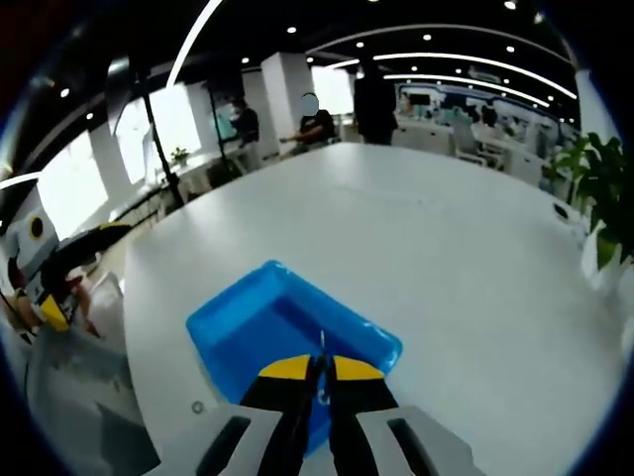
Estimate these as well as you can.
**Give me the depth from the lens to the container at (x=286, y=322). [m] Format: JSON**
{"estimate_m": 0.223}

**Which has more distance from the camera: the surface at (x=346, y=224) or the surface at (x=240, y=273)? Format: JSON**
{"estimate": "surface at (x=346, y=224)"}

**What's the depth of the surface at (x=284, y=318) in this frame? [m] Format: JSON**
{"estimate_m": 0.227}

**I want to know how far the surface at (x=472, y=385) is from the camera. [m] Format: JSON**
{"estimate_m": 0.129}

